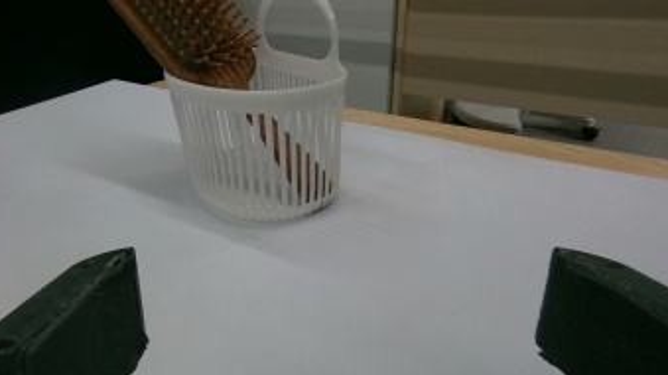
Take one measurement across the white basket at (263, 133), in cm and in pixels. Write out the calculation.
Real size ≈ 11.9 cm
Edges: (179, 130), (343, 95)
Apparent size = sqrt((343 - 179)^2 + (130 - 95)^2) = 168 px
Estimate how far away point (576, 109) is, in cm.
123.7
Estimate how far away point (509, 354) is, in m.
0.205
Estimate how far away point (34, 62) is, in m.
0.944
